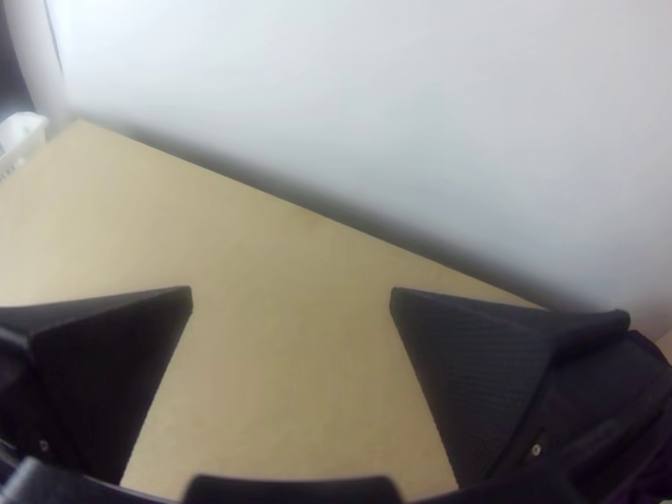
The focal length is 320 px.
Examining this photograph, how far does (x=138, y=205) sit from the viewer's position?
1.307 feet

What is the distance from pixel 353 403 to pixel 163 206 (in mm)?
356

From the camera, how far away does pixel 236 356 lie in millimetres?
311

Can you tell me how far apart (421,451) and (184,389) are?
0.817 feet

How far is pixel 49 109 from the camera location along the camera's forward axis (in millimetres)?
808

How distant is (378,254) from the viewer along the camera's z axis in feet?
1.362

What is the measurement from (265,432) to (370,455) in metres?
0.105

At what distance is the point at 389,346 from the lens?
0.344 m

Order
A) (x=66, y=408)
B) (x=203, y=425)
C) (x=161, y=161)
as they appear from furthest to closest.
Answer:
(x=161, y=161) > (x=203, y=425) > (x=66, y=408)

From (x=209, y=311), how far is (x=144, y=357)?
0.278 m

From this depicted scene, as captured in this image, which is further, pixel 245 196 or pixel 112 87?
pixel 112 87

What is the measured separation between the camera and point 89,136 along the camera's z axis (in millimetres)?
475

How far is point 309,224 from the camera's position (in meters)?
0.427

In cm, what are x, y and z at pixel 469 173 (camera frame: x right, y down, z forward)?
(19.2, -10.5, 41.7)

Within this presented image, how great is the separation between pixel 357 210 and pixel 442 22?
1.119 feet

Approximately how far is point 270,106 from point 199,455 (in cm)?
48.6

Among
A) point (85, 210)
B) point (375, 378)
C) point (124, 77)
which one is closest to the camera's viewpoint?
point (375, 378)

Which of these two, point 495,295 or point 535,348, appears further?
point 495,295

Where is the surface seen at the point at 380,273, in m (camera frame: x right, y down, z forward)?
(0.056, 0.027, 0.399)

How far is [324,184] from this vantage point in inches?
21.39

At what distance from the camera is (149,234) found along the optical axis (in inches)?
14.74

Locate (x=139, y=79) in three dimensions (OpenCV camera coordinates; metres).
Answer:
(-0.415, -0.364, 0.518)
